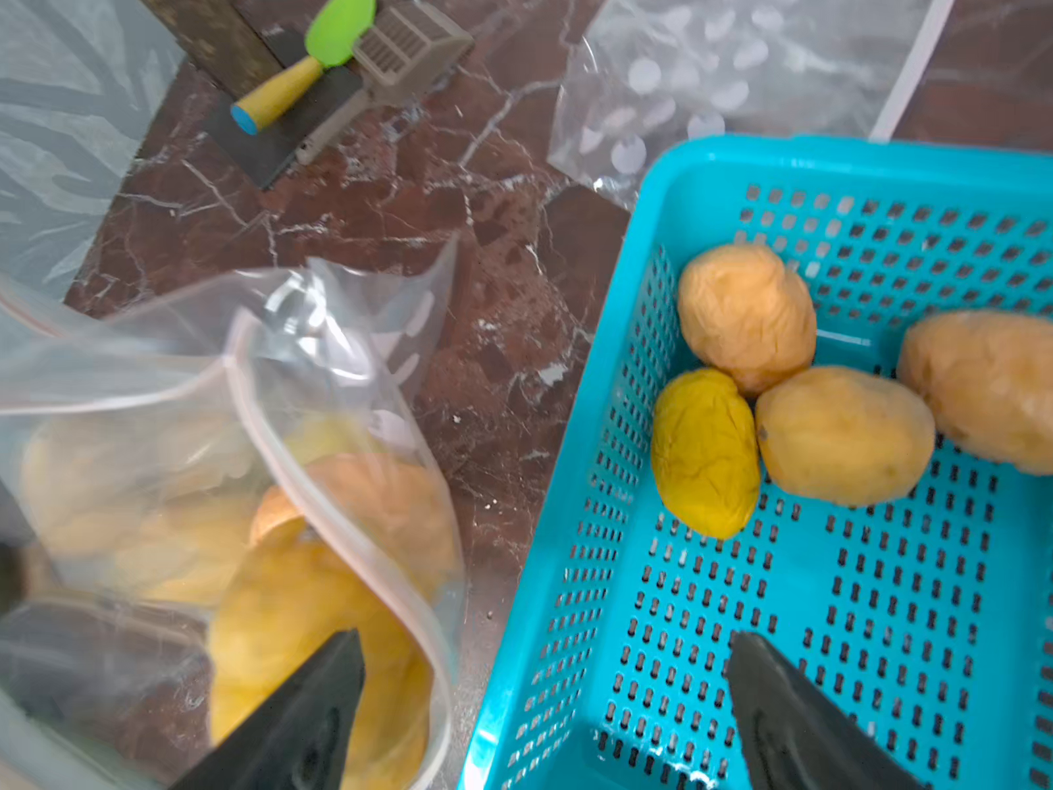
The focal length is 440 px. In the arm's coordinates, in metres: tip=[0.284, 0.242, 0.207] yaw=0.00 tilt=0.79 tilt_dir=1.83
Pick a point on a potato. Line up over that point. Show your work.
Potato: pixel (1032, 404)
Where the gripper would land: (622, 582)
Error right in the picture ≈ 0.192 m
Error up in the picture ≈ 0.078 m
Picture right, in the arm's axes = (cos(yaw), sin(yaw)) = (cos(0.00), sin(0.00)) = (1.000, 0.000)
Picture up, in the arm's axes = (-sin(yaw), cos(yaw)) = (0.000, 1.000)
Move = error right * picture right + error up * picture up = 0.192 * (1.000, 0.000) + 0.078 * (0.000, 1.000) = (0.192, 0.078) m
Goal = tip + move = (0.284, 0.242) + (0.192, 0.078) = (0.476, 0.320) m
Distance to move = sqrt(0.192^2 + 0.078^2) = 0.207 m
Lined up to begin with (within 0.02 m)? 0.207 >= 0.02, so no
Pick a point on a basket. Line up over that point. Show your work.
Basket: pixel (980, 610)
Where the gripper would land: (622, 582)
Error right in the picture ≈ 0.184 m
Error up in the picture ≈ -0.009 m
Picture right, in the arm's axes = (cos(yaw), sin(yaw)) = (cos(0.00), sin(0.00)) = (1.000, 0.000)
Picture up, in the arm's axes = (-sin(yaw), cos(yaw)) = (0.000, 1.000)
Move = error right * picture right + error up * picture up = 0.184 * (1.000, 0.000) + (-0.009) * (0.000, 1.000) = (0.184, -0.009) m
Goal = tip + move = (0.284, 0.242) + (0.184, -0.009) = (0.468, 0.233) m
Distance to move = sqrt(0.184^2 + (-0.009)^2) = 0.184 m
Lined up to begin with (within 0.02 m)? 0.184 >= 0.02, so no
